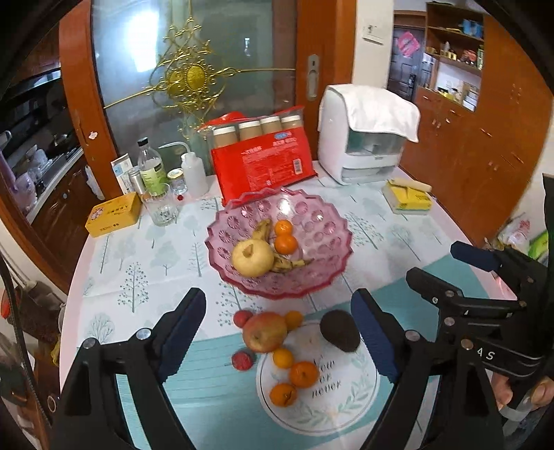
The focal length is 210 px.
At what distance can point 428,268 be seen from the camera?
412 millimetres

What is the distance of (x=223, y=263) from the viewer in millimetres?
370

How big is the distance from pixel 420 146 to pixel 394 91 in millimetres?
1223

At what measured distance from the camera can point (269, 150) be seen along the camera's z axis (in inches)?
20.18

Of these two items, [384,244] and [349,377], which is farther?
[384,244]

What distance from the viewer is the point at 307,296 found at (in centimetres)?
38.2

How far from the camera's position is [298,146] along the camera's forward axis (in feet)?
1.816

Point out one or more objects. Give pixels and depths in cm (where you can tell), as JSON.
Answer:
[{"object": "yellow tin", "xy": [113, 214], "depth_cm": 47.5}, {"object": "cloth", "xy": [381, 110], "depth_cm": 44.3}, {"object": "dark avocado", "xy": [339, 331], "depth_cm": 28.9}, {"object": "pink glass fruit bowl", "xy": [322, 239]}, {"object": "yellow tissue pack", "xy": [409, 199], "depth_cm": 50.5}, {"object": "banana", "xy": [277, 263], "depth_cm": 39.7}]

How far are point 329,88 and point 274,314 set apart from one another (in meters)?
0.568

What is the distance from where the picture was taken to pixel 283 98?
1.916 ft

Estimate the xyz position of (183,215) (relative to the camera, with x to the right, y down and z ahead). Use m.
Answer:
(-0.248, -0.052, 0.533)

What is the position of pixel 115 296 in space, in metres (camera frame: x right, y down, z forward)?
(-0.358, 0.137, 0.361)

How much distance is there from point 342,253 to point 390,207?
11.87 inches

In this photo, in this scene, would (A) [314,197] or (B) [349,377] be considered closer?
(B) [349,377]

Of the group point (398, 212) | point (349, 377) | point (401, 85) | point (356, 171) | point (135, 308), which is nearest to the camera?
point (349, 377)

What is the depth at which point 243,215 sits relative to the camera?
1.540 ft

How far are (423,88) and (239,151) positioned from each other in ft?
7.105

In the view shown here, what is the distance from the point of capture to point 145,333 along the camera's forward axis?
7.3 cm
